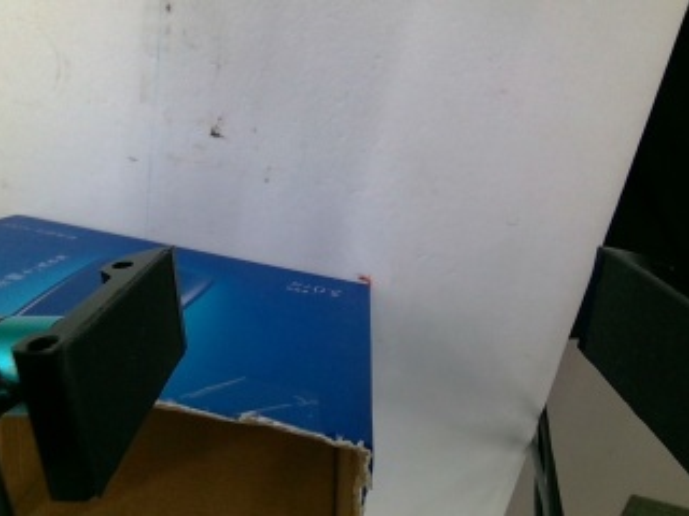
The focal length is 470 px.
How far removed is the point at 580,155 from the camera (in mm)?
291

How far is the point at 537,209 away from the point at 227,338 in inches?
8.28

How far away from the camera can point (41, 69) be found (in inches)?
11.32

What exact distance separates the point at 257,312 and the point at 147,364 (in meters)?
0.15

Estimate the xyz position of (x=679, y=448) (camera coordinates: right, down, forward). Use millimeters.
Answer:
(56, 32, 77)

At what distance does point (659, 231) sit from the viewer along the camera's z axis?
0.40 metres

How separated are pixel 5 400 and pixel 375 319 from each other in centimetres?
27.0

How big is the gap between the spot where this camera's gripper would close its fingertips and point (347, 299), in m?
0.17

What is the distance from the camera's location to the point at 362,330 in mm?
247

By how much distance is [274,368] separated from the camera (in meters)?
0.19

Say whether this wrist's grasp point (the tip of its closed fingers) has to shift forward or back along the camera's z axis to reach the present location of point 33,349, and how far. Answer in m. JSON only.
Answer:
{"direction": "back", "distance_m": 0.049}

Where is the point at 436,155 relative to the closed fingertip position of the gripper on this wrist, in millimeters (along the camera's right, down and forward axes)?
(49, -72, 180)

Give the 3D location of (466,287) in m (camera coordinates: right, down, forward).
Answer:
(0.082, 0.020, 0.318)

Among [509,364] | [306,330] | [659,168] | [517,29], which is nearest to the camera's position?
[306,330]

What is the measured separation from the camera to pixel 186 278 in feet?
0.87

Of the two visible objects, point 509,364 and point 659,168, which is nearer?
point 509,364

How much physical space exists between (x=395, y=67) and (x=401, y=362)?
19.7 cm

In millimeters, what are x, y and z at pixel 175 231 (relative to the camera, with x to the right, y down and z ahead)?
(-114, -18, 313)

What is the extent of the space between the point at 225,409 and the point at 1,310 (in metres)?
0.11

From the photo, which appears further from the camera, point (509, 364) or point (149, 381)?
point (509, 364)

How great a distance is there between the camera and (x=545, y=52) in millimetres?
275

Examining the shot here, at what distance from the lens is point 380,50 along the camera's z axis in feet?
0.91

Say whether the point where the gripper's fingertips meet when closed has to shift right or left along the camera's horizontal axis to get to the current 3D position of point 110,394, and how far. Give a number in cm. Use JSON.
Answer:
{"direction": "left", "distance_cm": 4.6}

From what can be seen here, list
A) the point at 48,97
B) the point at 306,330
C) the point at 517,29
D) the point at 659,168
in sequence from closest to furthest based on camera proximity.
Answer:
the point at 306,330
the point at 517,29
the point at 48,97
the point at 659,168

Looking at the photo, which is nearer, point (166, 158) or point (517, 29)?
point (517, 29)

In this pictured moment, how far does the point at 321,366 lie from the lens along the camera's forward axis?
0.661ft

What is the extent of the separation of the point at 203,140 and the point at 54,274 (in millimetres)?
118
